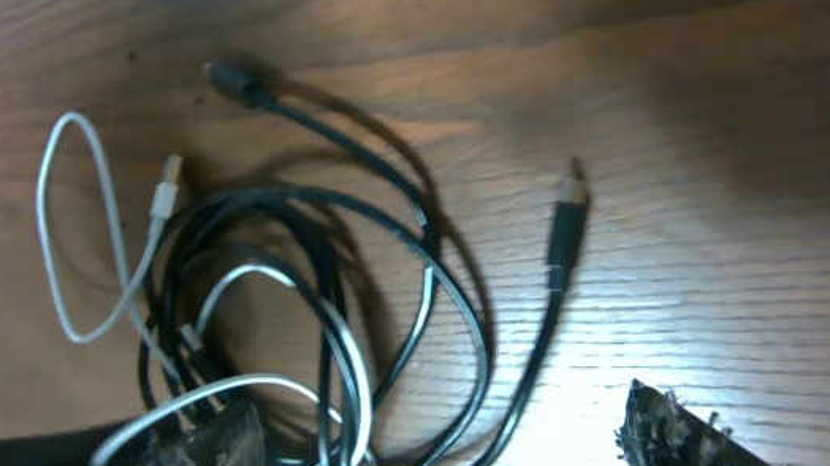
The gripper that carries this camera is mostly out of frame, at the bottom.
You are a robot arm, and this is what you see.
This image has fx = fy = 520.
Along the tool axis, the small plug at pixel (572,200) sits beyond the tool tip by 7.0 cm.
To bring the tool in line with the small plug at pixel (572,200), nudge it right.
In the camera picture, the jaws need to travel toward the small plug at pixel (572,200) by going up.
